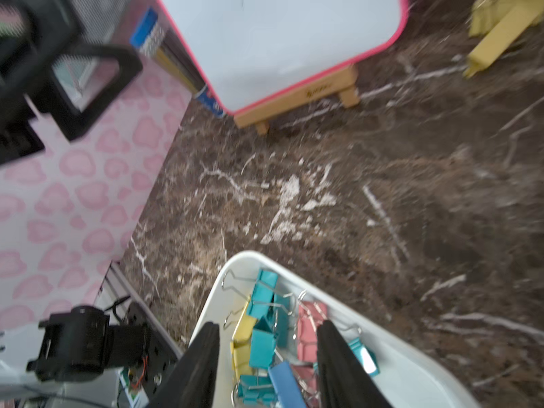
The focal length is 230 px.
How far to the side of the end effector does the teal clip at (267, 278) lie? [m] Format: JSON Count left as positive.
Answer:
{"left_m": -0.003}
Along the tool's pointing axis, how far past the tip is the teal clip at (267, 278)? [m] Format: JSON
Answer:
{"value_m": 0.147}
